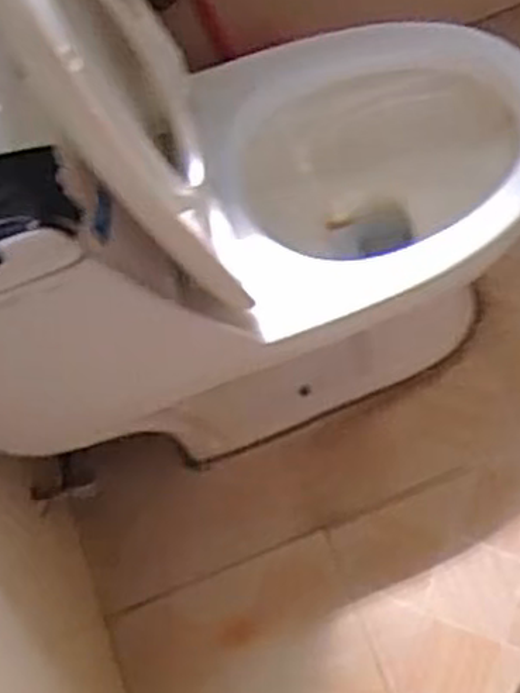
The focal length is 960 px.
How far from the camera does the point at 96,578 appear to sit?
1.194m

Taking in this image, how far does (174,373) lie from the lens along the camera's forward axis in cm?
94.3

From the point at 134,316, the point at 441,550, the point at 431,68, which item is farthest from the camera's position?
the point at 441,550

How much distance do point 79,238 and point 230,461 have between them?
1.858 feet

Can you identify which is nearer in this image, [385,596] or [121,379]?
[121,379]

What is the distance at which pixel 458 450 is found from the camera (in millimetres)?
1248

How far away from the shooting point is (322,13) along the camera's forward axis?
5.288 ft

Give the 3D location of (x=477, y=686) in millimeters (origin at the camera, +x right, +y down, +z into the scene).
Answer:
(257, 402, 1110)

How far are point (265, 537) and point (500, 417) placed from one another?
0.351 meters

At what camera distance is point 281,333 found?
933mm

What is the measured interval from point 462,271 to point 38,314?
1.364ft

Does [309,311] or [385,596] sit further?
[385,596]

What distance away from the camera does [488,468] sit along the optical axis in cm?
123.5

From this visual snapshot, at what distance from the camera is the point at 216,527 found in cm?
122.5

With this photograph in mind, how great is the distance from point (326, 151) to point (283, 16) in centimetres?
54.8

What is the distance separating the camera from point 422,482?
1.235 metres

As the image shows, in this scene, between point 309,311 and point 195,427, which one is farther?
point 195,427

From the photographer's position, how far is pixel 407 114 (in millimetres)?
1112

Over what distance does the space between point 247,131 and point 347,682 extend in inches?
26.34

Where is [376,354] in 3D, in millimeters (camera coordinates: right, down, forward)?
(155, 11, 1252)

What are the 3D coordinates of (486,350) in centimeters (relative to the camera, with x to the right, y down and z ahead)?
(31.5, 0.5, 130.7)

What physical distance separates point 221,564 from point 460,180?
56.1 centimetres

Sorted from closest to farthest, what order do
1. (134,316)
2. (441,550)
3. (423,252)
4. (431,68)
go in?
1. (134,316)
2. (423,252)
3. (431,68)
4. (441,550)
